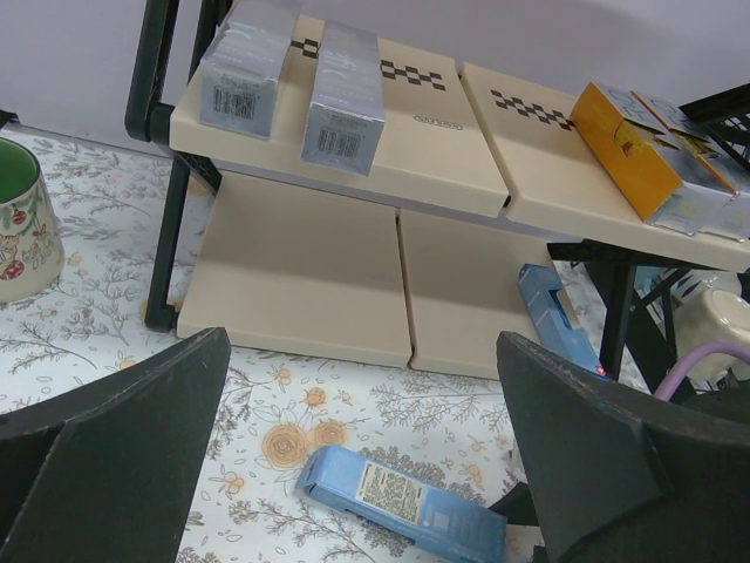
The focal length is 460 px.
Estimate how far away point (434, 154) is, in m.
0.332
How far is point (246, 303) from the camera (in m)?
0.453
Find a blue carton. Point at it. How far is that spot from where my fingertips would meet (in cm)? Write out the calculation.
Where the fingertips would meet: at (361, 341), depth ≈ 14.9 cm
Blue carton: at (447, 524), depth ≈ 35.6 cm
Forward = object depth − fingertip depth = 35.6 − 14.9 = 20.7 cm
Right of the fingertips ≈ 6.5 cm
Down from the fingertips ≈ 16.8 cm
Total distance = √(forward² + right² + down²) = √(20.7² + 6.5² + 16.8²) = 27.4 cm
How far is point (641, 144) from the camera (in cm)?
37.1
